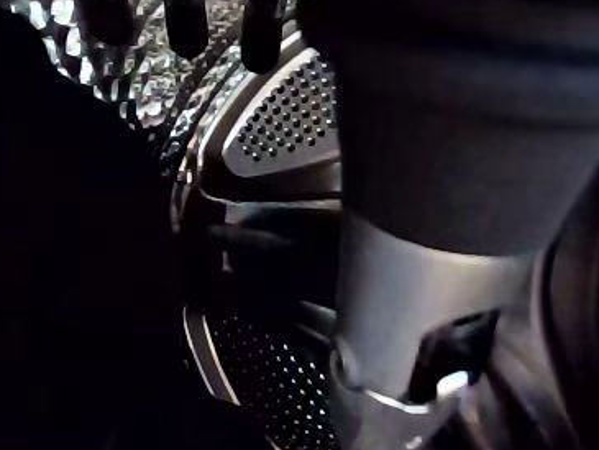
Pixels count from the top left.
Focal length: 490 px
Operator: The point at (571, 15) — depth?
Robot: 0.048 meters.
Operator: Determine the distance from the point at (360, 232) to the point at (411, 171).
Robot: 0.015 meters.
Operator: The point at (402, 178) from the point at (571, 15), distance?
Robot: 0.025 meters.
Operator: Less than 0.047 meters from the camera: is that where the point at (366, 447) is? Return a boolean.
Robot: False
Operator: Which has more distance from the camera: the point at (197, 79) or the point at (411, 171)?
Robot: The point at (197, 79).
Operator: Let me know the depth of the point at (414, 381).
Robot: 0.094 meters.
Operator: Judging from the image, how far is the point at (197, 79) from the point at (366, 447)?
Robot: 0.453 meters.
